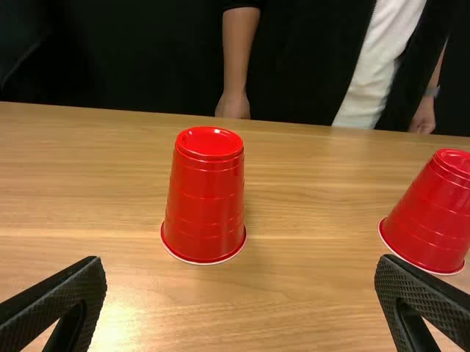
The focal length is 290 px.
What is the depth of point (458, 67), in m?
0.752
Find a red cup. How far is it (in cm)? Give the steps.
Location: (203, 227)
Opposite edges: (203, 127), (203, 263)
Apparent span = 263 − 127 = 136 px
Physical span ≈ 13.3 cm
Distance = focal length × physical span / apparent span = 290 × 13.3 / 136 = 28.4 cm
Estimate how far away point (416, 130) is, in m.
0.720
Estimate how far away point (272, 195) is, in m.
0.395
